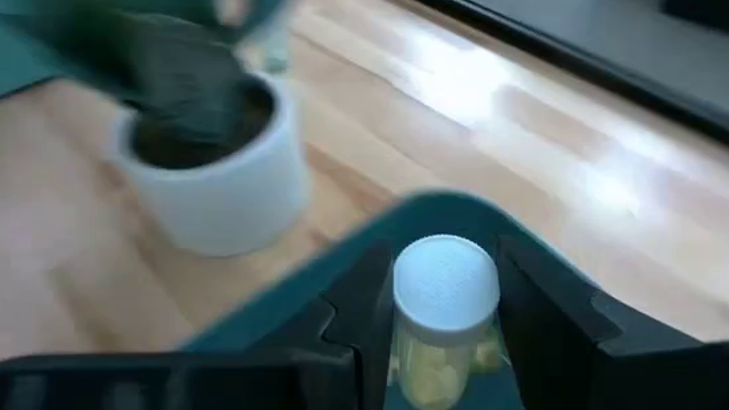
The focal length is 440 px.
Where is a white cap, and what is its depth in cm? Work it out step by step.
Pixel: (444, 268)
Endpoints: (446, 235), (446, 345)
Size in pixels = 345 - 235 = 110 px
True size ~ 2.5 cm
Distance from the camera = focal length * true size / size in pixels = 440 * 2.5 / 110 = 10.0 cm
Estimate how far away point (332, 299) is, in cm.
7.5
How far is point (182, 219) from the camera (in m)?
0.235
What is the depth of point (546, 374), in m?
0.074
